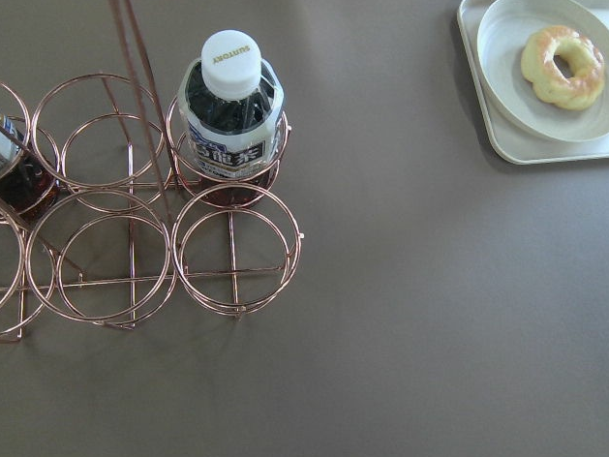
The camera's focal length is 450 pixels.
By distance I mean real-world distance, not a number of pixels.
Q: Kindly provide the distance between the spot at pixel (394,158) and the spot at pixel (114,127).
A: 0.279 meters
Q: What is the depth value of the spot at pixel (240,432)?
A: 0.377 meters
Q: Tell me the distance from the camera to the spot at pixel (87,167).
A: 0.414 meters
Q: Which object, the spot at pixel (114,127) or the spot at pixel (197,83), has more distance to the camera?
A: The spot at pixel (114,127)
